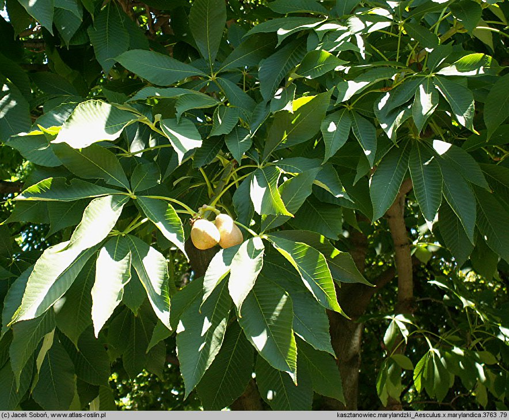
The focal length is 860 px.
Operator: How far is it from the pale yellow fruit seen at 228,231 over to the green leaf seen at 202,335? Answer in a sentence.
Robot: The pale yellow fruit seen at 228,231 and the green leaf seen at 202,335 are 12.1cm apart.
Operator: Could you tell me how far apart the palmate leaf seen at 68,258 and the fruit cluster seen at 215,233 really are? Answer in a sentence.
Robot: Measured in 3D, the distance from the palmate leaf seen at 68,258 to the fruit cluster seen at 215,233 is 16.4cm.
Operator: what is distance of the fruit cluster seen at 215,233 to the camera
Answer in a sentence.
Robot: The camera is separated from the fruit cluster seen at 215,233 by 96.6cm.
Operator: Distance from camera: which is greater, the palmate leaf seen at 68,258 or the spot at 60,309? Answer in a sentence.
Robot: Between the palmate leaf seen at 68,258 and the spot at 60,309, the object deeper in the scene is the spot at 60,309.
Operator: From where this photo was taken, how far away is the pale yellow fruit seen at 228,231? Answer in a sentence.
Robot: From where the picture was taken, the pale yellow fruit seen at 228,231 is about 98.0cm away.
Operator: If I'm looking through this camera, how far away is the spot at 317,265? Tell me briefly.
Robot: The spot at 317,265 sits 93.5cm from the camera.
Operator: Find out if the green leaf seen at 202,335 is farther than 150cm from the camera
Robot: No.
